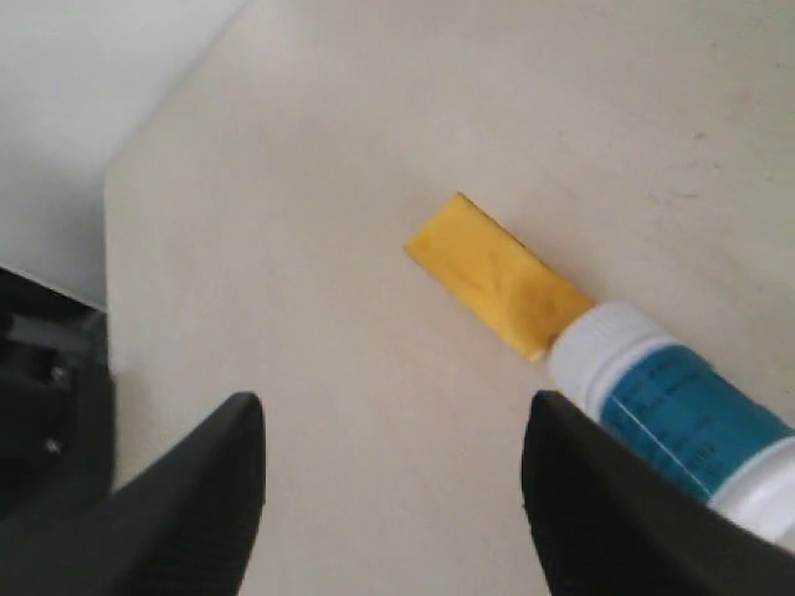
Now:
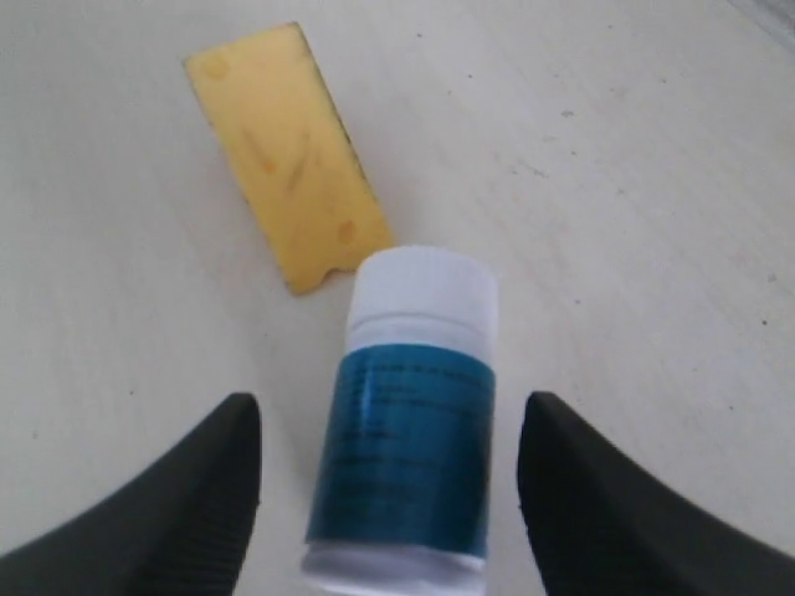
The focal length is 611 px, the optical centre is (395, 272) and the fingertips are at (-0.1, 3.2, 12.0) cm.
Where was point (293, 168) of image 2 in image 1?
[494, 281]
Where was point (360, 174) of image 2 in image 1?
[542, 265]
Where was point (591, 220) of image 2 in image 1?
[749, 215]
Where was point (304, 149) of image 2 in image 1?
[496, 265]
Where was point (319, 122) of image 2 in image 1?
[498, 243]
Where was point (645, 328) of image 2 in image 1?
out of view
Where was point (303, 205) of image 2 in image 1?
[511, 302]
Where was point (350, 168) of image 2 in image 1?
[533, 264]
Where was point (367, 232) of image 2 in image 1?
[565, 302]
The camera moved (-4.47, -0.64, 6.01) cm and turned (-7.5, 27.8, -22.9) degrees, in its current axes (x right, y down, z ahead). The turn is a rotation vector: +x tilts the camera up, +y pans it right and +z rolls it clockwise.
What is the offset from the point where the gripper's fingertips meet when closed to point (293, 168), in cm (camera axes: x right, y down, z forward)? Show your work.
In image 1: (494, 281)
Lens distortion: small
Corrected for the turn = (494, 281) rotated by (7.5, -27.8, 22.9) degrees = (202, 178)
Disparity in x = 202 - 293 = -91 px
Pixels from centre = 202 - 395 = -193 px
Depth = (focal length * move right - pixels from centre * move ahead) / disparity = (611 * (-4.47) - (-193) * 6.01) / (-91) = (-2731.17 - (-1159.93)) / (-91) = -1571.24 / (-91) = 17.3 cm
Right of the camera = (x - centre x) * depth / focal length = (293 - 395) * 17.3 / 611 = -2.9 cm
Down from the camera = (y - centre y) * depth / focal length = (168 - 272) * 17.3 / 611 = -2.9 cm
From the fingertips = (right, down, depth) - fingertips = (-2.9, -2.9, 17.3) - (-0.1, 3.2, 12.0) = (-2.8, -6.1, 5.3) cm
Between the fingers? no
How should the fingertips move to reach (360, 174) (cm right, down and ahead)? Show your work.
In image 1: (542, 265)
Lens distortion: small
Corrected for the turn = (542, 265) rotated by (7.5, -27.8, 22.9) degrees = (255, 183)
Disparity in x = 255 - 360 = -105 px
Pixels from centre = 255 - 395 = -140 px
Depth = (focal length * move right - pixels from centre * move ahead) / disparity = (611 * (-4.47) - (-140) * 6.01) / (-105) = (-2731.17 - (-841.4)) / (-105) = -1889.77 / (-105) = 18.0 cm
Right of the camera = (x - centre x) * depth / focal length = (360 - 395) * 18.0 / 611 = -1.0 cm
Down from the camera = (y - centre y) * depth / focal length = (174 - 272) * 18.0 / 611 = -2.9 cm
From the fingertips = (right, down, depth) - fingertips = (-1.0, -2.9, 18.0) - (-0.1, 3.2, 12.0) = (-0.9, -6.1, 6.0) cm
Between the fingers? no
